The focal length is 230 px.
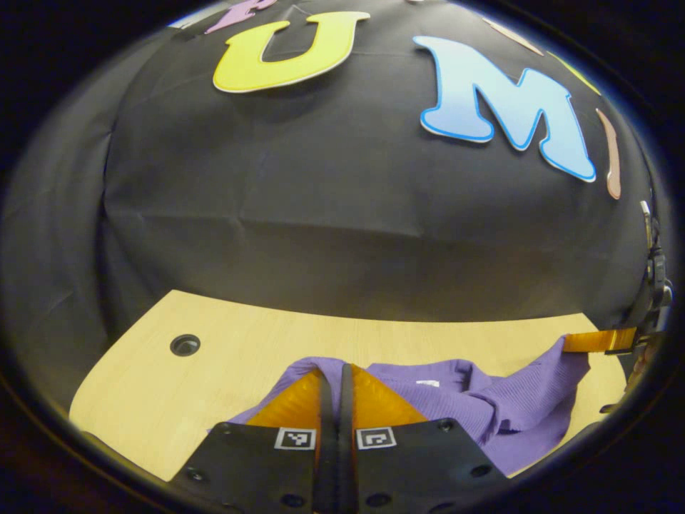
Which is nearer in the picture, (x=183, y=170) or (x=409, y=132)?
(x=409, y=132)

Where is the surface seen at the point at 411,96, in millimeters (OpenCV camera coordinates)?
(118, -306, 280)

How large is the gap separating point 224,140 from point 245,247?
25.1 cm

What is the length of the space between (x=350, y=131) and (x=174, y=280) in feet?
1.926

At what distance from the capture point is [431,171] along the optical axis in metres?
0.321

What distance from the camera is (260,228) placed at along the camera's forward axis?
39.8cm

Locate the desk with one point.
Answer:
[165,399]

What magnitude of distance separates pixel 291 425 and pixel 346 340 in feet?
1.040

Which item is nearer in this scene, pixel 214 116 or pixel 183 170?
pixel 214 116

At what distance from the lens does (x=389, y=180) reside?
0.337 m

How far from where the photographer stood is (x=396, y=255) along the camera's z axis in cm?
38.2

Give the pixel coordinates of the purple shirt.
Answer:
[493,410]

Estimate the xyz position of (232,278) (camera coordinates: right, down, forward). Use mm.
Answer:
(-235, 51, 450)

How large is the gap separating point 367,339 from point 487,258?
0.904 feet

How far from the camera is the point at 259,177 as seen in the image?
36.7 cm

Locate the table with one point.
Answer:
[222,356]

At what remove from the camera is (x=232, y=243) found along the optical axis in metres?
0.419

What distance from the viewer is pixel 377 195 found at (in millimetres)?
349

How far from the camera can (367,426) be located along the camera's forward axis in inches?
2.66
